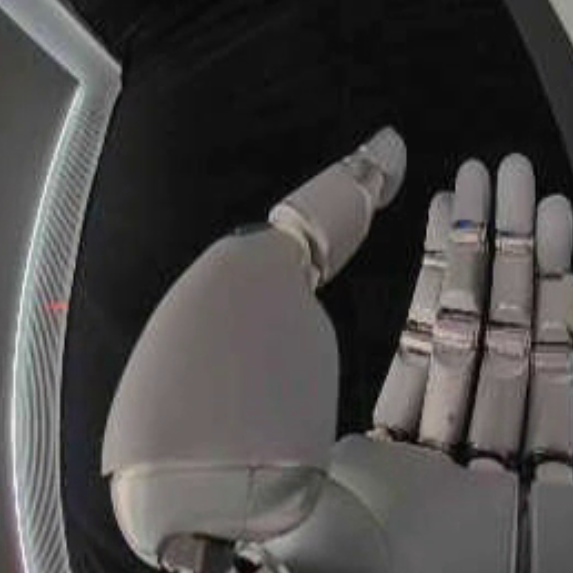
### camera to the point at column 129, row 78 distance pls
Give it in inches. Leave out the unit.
58.2

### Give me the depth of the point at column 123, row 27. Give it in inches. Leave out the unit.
51.3

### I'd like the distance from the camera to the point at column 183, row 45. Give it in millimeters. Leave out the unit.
1182

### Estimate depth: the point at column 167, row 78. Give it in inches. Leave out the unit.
46.5

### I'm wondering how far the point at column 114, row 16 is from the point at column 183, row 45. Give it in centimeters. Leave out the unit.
52.8

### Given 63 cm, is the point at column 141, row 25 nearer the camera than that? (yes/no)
No

